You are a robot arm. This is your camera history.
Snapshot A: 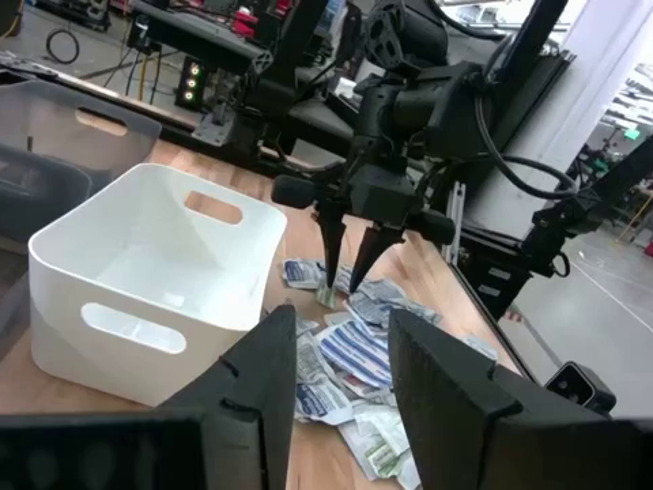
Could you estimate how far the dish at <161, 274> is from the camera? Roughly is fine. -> 39 cm
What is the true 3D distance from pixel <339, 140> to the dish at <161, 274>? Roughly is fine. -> 68 cm
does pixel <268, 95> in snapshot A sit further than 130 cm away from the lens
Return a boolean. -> False
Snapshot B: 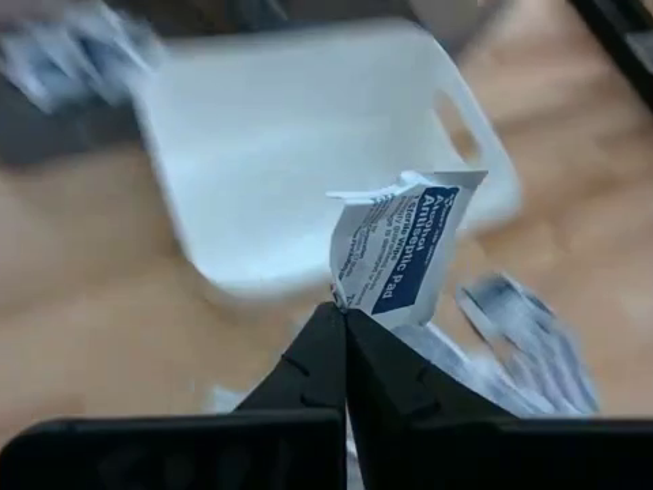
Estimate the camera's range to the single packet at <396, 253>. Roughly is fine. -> 12 cm
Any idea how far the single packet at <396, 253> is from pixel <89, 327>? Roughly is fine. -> 25 cm
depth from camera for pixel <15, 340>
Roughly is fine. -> 27 cm
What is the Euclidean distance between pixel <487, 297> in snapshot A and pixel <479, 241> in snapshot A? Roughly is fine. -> 14 cm
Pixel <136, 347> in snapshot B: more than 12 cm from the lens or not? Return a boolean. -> True
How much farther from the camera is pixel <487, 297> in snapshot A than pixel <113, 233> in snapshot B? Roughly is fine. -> 60 cm
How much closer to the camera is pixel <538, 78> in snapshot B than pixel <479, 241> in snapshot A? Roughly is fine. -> 39 cm
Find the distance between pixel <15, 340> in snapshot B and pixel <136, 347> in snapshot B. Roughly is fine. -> 7 cm
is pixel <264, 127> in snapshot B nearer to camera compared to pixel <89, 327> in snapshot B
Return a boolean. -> False
